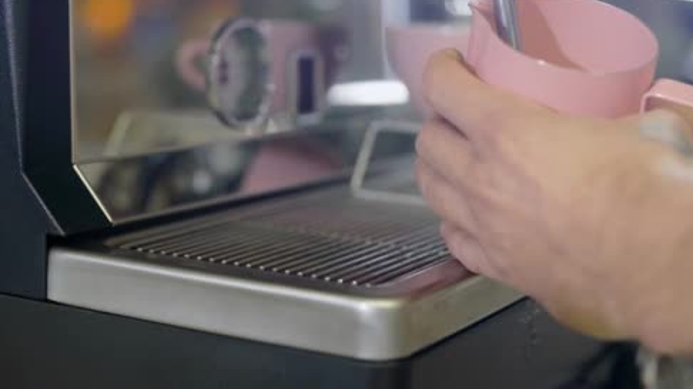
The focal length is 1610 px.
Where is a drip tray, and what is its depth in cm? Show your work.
Location: (288, 277)
Edges: (49, 268), (519, 298)
Size in the image = sqrt((519 - 49)**2 + (298 - 268)**2) = 471 px
Actual size ~ 22.0 cm
Distance = focal length * actual size / size in the image = 1610 * 22.0 / 471 = 75.2 cm
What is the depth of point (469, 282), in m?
0.75
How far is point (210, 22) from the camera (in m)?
0.93
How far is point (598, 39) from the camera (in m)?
0.75
